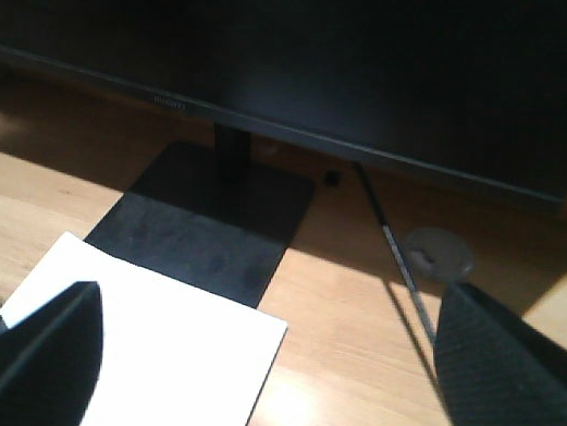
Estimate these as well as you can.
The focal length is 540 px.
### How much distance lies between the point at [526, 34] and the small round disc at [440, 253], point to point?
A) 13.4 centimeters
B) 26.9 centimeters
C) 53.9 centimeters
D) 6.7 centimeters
B

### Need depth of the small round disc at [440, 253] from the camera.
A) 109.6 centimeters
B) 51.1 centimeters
B

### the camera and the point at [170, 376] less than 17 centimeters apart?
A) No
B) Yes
A

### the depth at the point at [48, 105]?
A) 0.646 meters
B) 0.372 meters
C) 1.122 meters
A

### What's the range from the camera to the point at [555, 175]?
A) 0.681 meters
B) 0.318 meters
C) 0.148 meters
B

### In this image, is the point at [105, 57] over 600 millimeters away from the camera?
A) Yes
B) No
B

